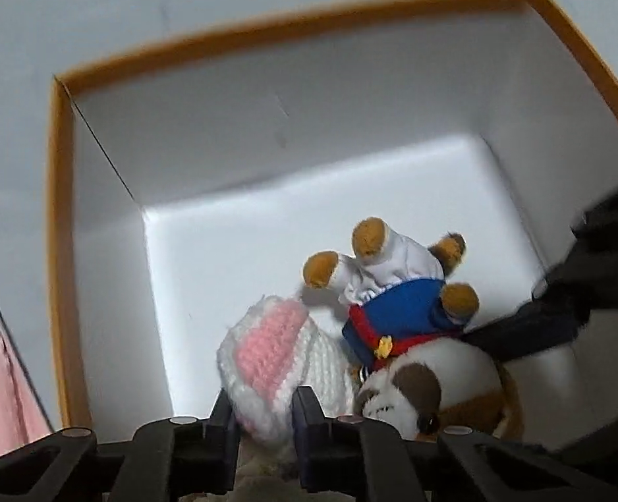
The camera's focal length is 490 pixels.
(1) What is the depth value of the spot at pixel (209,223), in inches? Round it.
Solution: 11
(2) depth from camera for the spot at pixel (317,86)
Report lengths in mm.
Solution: 251
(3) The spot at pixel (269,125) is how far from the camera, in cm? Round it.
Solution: 26
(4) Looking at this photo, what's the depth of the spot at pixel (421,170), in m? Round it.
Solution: 0.30
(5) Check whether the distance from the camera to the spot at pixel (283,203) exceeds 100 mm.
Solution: Yes
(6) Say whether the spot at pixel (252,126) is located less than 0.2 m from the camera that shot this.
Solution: No
